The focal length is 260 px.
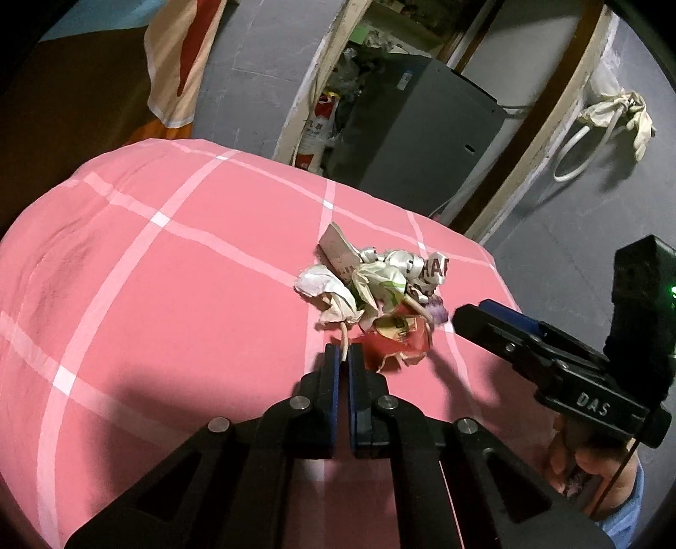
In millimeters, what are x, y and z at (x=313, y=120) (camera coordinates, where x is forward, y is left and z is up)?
(1196, 139, 891)

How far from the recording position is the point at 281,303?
13.4 cm

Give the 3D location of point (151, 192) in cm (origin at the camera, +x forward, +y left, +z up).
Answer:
(12.4, 11.9, 5.8)

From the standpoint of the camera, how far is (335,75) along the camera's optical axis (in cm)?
112.0

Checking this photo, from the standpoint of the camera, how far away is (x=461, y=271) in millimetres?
249

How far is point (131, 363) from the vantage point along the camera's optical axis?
0.073m

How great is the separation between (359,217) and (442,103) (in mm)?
905

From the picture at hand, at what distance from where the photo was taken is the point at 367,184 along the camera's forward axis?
40.09 inches

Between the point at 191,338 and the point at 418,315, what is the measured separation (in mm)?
112

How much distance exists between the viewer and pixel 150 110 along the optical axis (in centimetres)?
21.0

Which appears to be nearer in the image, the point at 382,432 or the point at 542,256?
the point at 382,432

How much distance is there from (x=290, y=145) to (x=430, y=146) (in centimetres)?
66.3

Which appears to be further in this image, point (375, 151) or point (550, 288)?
point (375, 151)

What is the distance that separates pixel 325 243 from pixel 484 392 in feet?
0.494

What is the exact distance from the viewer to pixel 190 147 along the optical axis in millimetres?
185

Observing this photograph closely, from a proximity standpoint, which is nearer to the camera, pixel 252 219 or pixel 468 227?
pixel 252 219

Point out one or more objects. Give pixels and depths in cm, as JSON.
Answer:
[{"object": "red wrapper", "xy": [395, 341], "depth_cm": 12.4}, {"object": "grey appliance", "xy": [415, 126], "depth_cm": 83.3}, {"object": "pink checked tablecloth", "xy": [168, 270], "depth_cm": 10.7}]

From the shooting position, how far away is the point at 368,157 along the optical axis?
969 mm
